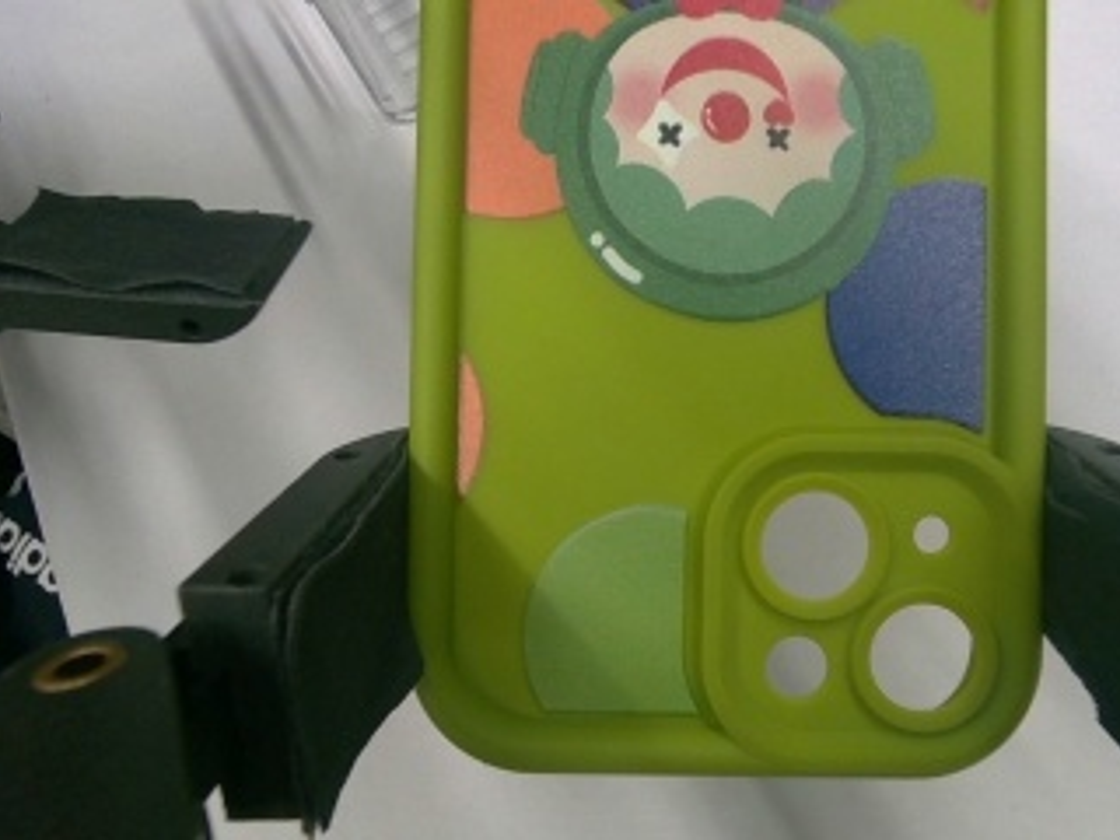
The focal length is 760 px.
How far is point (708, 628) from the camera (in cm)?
7.9
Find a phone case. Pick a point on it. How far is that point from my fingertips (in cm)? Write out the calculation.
Where the fingertips would meet: at (713, 464), depth ≈ 11.2 cm
Phone case: at (729, 302), depth ≈ 8.1 cm
Forward = object depth - fingertip depth = 8.1 - 11.2 = -3.1 cm
Right of the fingertips ≈ -0.1 cm
Down from the fingertips ≈ -1.9 cm
Distance = √(forward² + right² + down²) = √((-3.1)² + (-0.1)² + (-1.9)²) = 3.6 cm
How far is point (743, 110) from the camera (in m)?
0.08
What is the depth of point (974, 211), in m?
0.08
